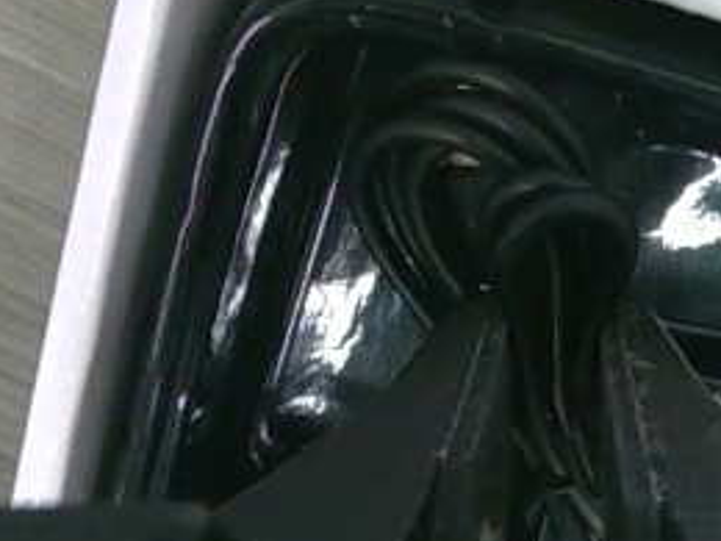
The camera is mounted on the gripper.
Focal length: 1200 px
**How long would a straight line from the spot at pixel (206, 70) to the spot at pixel (697, 464) be? In cm, please. No need to be exact. Use a full sentence.**
The straight-line distance between the spot at pixel (206, 70) and the spot at pixel (697, 464) is 7 cm.

**Camera-wise, the spot at pixel (206, 70) or the spot at pixel (586, 112), which is closer? Use a full sentence.**
When the spot at pixel (206, 70) and the spot at pixel (586, 112) are compared by distance to the camera, the closer is the spot at pixel (206, 70).

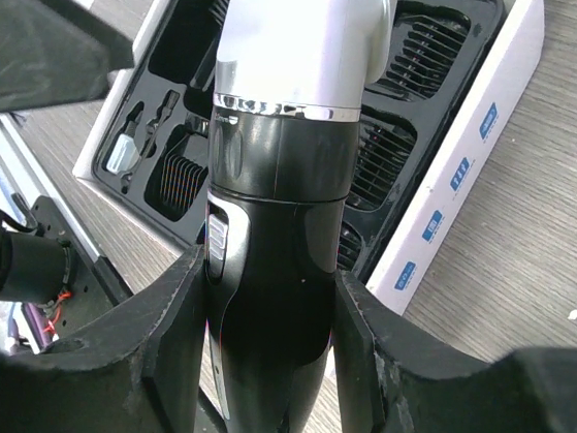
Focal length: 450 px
**How long would a straight line from the spot at pixel (572, 133) to the spot at pixel (43, 78) be? In cm, please. No need to be exact. Use a full sentence.**
The straight-line distance between the spot at pixel (572, 133) and the spot at pixel (43, 78) is 24 cm.

**Camera-wise, the spot at pixel (317, 202) or the spot at pixel (121, 289), which is closer? Use a full sentence.**
When the spot at pixel (317, 202) and the spot at pixel (121, 289) are compared by distance to the camera, the closer is the spot at pixel (317, 202).

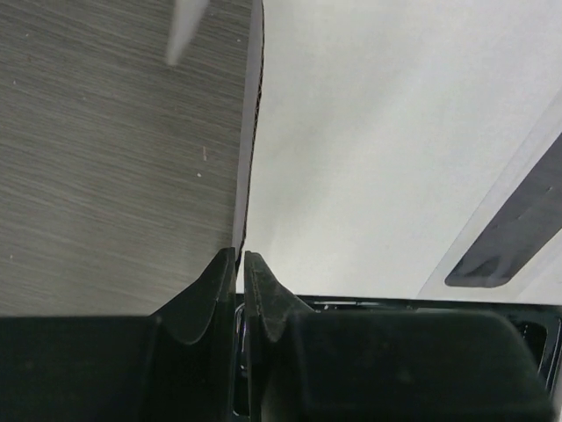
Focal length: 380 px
**How long would a straight line from the spot at pixel (440, 70) to the spot at pixel (249, 141) be? In cm, please. No need to be exact. Use a full sentence.**
The straight-line distance between the spot at pixel (440, 70) and the spot at pixel (249, 141) is 14 cm.

**Camera-wise, the spot at pixel (325, 211) or the spot at pixel (249, 141), which is closer? Use a full sentence.**
When the spot at pixel (325, 211) and the spot at pixel (249, 141) are compared by distance to the camera, the closer is the spot at pixel (325, 211).

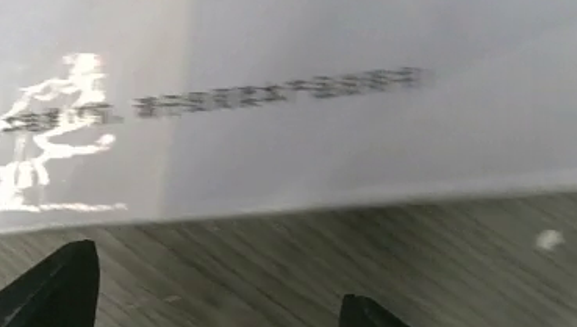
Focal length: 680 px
**How long would a straight line from the spot at pixel (449, 319) to the spot at pixel (288, 294) be? In cm, please. No need to be exact. Use a full sentence.**
The straight-line distance between the spot at pixel (449, 319) and the spot at pixel (288, 294) is 4 cm.

